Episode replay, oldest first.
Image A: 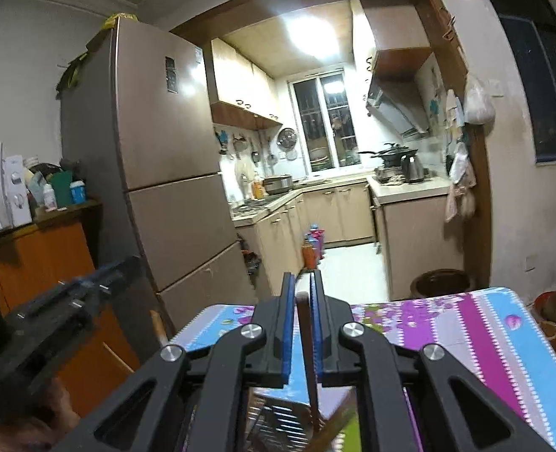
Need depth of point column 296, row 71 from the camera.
~2.99 m.

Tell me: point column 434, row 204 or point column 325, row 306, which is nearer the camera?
Point column 325, row 306.

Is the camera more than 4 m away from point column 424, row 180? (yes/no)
No.

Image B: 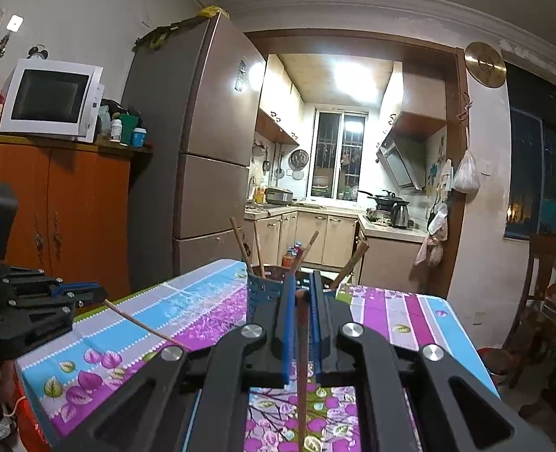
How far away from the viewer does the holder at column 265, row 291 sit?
~0.40 m.

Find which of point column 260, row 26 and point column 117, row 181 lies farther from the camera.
Point column 260, row 26.

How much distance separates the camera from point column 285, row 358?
~0.07 m.

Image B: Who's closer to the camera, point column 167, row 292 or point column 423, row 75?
Point column 167, row 292.

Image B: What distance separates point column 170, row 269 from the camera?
~1.06 m.

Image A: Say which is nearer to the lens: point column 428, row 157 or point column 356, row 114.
Point column 428, row 157.

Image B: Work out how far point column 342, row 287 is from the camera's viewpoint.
~0.76 m.

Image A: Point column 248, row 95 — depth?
~2.26 m.

